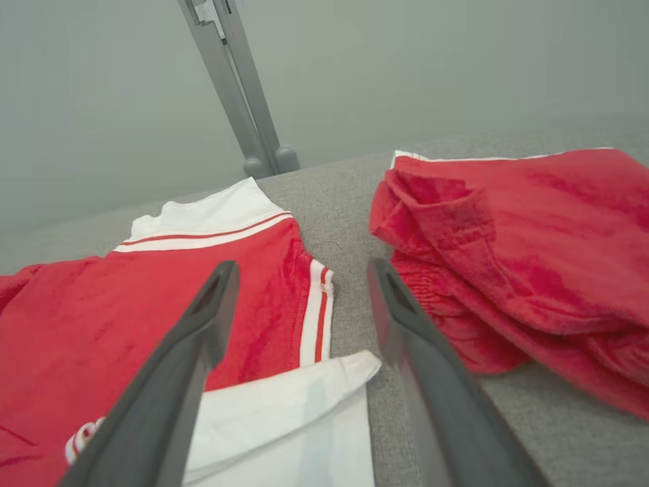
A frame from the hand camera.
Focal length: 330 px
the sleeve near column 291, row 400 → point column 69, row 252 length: 0.24m.
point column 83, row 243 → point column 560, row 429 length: 0.34m.
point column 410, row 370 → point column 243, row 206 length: 0.22m.
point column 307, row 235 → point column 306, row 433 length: 0.13m.
